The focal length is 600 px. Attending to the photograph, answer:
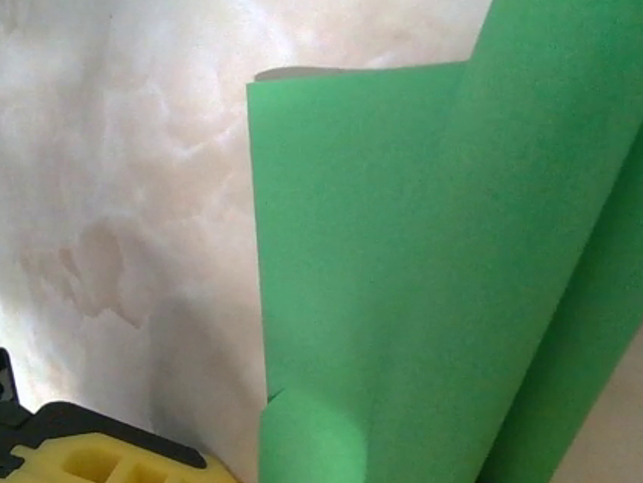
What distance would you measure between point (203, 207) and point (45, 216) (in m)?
0.09

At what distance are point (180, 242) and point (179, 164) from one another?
0.057 ft

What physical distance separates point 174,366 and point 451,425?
0.09m

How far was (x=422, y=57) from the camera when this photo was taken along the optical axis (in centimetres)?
8.4

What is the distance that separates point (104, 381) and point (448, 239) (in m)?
0.14

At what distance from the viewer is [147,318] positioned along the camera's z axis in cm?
15.2

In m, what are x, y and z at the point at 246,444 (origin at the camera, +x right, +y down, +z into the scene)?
(-0.016, 0.045, 0.130)

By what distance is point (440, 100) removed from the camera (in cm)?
8.2

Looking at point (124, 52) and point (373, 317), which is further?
point (124, 52)

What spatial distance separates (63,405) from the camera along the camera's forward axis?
0.451 ft

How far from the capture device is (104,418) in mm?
138

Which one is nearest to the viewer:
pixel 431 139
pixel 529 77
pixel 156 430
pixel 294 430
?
pixel 529 77

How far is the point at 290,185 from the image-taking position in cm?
10.7

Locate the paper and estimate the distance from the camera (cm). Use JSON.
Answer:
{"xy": [462, 297], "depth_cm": 7.1}

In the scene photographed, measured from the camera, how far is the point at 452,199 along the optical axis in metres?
0.07

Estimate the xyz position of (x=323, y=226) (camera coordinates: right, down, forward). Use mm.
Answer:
(0, -2, 102)

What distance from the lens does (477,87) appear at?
0.07 metres

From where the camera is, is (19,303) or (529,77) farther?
(19,303)
